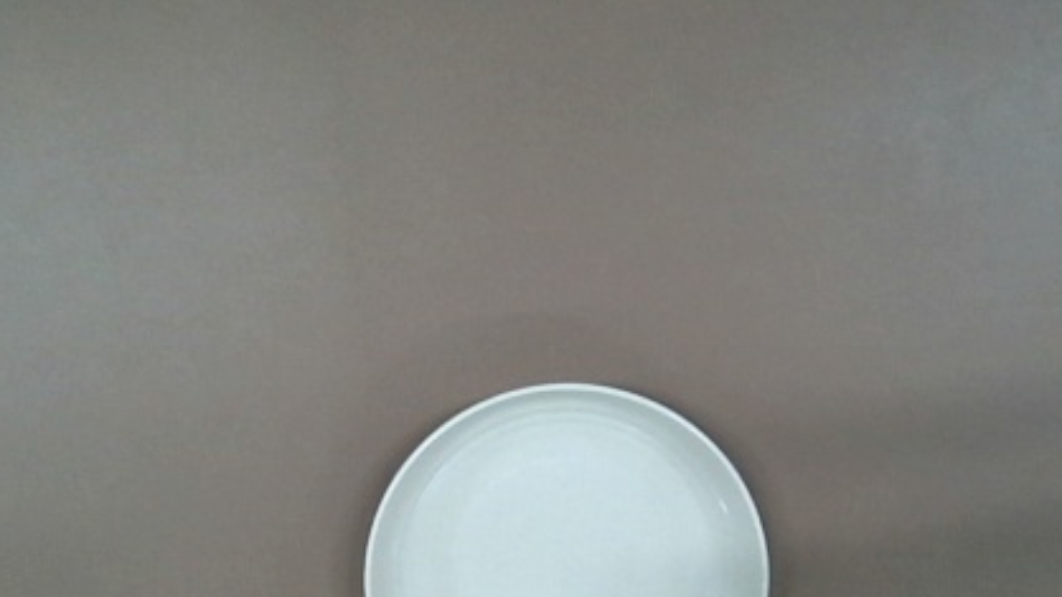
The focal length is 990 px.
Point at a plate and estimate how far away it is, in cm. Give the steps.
Location: (567, 570)
Opposite edges: (367, 579), (768, 579)
Size in pixels = 768 - 367 = 401 px
True size ≈ 19.8 cm
Distance from the camera = focal length × true size / size in pixels = 990 × 19.8 / 401 = 48.9 cm
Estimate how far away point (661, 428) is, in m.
0.478
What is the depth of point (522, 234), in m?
0.480
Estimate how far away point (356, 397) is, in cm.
49.1
